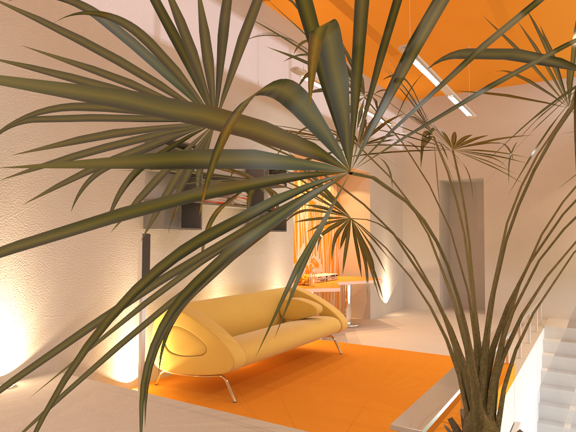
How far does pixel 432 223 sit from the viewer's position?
395 inches

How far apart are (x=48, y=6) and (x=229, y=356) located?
9.63 ft

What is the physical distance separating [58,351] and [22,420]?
8.28 feet

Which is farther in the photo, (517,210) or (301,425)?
(301,425)

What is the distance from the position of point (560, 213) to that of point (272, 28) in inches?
241

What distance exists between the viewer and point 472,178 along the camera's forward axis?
970cm

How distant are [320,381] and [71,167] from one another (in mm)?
4386

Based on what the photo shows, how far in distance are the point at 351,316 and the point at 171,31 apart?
26.4 ft

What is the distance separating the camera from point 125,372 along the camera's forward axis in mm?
4200

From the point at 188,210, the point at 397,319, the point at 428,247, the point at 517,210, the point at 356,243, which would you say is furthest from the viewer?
the point at 428,247

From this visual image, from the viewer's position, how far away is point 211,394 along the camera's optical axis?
13.4ft

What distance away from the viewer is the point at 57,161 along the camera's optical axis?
60.0 inches

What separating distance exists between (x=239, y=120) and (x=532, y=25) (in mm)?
7446

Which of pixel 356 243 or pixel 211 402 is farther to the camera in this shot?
pixel 211 402

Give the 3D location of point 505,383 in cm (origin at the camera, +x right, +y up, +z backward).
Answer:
(79, -61, -180)

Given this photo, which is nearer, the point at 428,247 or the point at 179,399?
the point at 179,399

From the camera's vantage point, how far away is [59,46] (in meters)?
3.73

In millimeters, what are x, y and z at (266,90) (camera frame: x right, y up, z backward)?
(-21, 122, -485)

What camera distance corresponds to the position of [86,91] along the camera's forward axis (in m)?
0.32

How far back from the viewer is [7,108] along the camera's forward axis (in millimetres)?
3394

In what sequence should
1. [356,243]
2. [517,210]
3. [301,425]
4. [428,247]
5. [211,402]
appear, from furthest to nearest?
[428,247], [211,402], [301,425], [356,243], [517,210]

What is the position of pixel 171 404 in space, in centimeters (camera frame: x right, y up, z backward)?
(-69, -111, -294)

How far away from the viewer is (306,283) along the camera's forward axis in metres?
6.99
